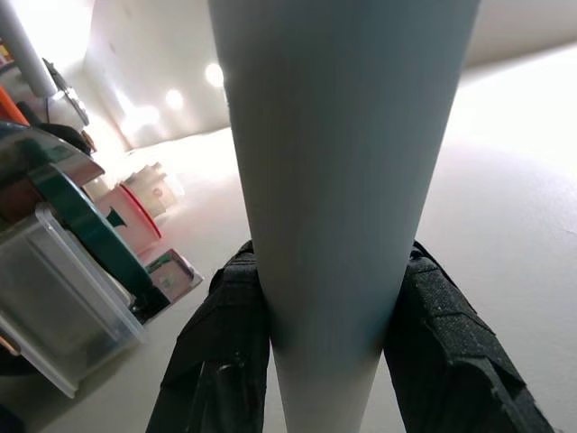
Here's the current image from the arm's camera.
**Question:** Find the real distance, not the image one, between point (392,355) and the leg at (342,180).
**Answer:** Approximately 0.05 meters

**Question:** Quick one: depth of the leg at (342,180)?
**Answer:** Approximately 0.05 meters

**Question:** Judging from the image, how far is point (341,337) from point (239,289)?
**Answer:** Approximately 0.02 meters

